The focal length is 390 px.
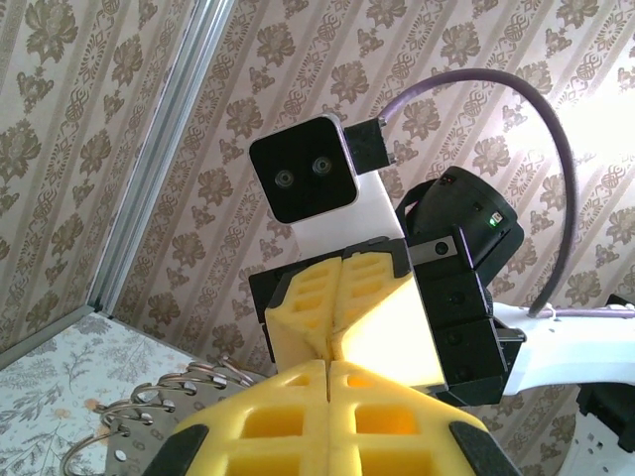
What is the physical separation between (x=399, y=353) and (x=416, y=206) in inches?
6.55

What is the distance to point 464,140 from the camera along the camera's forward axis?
0.680 metres

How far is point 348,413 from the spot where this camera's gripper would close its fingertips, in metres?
0.027

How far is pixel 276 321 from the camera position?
11.8 cm

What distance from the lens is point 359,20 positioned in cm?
64.6

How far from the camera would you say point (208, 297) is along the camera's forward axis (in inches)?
29.98

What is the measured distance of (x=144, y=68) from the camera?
0.567 metres

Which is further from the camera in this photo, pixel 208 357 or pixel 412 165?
pixel 208 357

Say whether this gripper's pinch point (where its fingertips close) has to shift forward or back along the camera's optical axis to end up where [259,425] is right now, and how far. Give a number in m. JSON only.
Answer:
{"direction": "back", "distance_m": 0.022}

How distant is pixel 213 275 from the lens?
0.751 metres

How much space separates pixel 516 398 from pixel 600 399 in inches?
17.29

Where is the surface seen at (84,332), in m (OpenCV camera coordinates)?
(-0.392, 0.156, 0.636)

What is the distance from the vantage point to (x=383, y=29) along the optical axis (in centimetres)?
64.8

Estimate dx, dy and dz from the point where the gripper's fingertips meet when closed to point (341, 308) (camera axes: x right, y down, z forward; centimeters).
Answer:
(0.4, -1.4, 1.8)

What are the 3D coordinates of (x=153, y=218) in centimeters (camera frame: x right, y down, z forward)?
(-31.9, -3.8, 73.3)

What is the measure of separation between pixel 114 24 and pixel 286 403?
547 mm

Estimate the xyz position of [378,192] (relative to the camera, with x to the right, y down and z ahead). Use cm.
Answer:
(2.7, -2.1, 17.9)

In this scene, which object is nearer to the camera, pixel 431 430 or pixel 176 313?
pixel 431 430

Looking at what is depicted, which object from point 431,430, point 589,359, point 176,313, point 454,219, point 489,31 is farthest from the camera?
point 176,313

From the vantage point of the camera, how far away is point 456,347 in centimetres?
16.1

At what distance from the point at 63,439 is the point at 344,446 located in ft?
1.804

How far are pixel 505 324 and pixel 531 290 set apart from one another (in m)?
0.501

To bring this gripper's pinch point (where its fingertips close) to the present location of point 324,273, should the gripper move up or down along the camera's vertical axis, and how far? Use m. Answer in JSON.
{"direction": "up", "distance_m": 0.021}

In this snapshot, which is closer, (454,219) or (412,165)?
(454,219)

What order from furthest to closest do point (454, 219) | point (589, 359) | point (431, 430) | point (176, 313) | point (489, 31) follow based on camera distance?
point (176, 313), point (489, 31), point (589, 359), point (454, 219), point (431, 430)

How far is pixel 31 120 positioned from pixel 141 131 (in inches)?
9.13

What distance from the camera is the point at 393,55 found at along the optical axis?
2.152 feet
